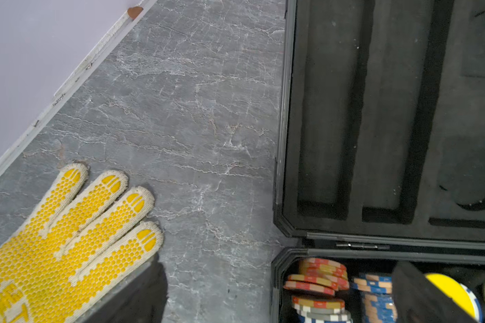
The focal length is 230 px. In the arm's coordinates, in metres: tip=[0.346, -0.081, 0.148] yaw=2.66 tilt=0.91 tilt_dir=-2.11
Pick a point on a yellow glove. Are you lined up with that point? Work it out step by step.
Yellow glove: at (50, 245)
Going straight down, the gripper lands at: (262, 269)
Error right in the picture ≈ -0.198 m
Error up in the picture ≈ 0.020 m
Picture right, in the arm's axes = (cos(yaw), sin(yaw)) = (cos(2.66), sin(2.66)) = (-0.886, 0.463)
Picture up, in the arm's axes = (-sin(yaw), cos(yaw)) = (-0.463, -0.886)
Move = error right × picture right + error up × picture up = -0.198 × (-0.886, 0.463) + 0.020 × (-0.463, -0.886) = (0.166, -0.109) m
Target = tip + move = (0.346, -0.081) + (0.166, -0.109) = (0.512, -0.190) m
Distance to move = √(0.166² + (-0.109)²) = 0.199 m
Lined up (within 0.02 m)? 0.199 ≥ 0.02, so no
